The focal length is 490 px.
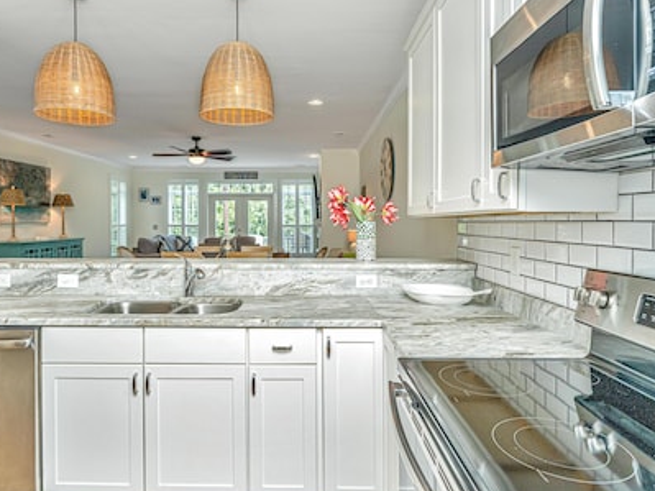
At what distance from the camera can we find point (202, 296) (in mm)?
2526

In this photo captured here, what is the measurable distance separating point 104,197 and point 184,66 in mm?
6525

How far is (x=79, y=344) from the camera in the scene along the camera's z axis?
76.5 inches

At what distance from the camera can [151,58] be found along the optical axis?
3.41 m

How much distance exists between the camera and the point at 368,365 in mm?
2015

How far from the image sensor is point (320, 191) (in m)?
8.92

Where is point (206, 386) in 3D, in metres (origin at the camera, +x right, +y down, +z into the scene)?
(-0.50, 0.57, 1.98)

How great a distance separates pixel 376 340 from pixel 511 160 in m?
0.98

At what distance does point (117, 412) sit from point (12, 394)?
429 millimetres

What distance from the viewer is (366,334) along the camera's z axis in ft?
6.59

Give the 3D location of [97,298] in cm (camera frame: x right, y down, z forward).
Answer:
(-119, 27, 246)

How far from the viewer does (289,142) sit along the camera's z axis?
23.6 feet

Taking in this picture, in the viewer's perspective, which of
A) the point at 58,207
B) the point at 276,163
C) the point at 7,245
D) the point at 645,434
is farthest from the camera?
the point at 276,163

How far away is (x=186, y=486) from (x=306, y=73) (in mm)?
3062

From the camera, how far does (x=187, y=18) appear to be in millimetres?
2764

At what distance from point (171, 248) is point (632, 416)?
9.99 m

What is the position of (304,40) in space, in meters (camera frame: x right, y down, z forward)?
(-0.16, -1.34, 3.16)

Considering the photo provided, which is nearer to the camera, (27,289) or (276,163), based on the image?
(27,289)

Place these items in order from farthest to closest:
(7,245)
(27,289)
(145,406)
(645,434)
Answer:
(7,245), (27,289), (145,406), (645,434)

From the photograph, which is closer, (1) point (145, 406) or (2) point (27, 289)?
(1) point (145, 406)

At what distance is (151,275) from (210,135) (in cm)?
457

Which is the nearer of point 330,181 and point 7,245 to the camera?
point 7,245

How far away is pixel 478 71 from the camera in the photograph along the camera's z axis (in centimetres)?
162
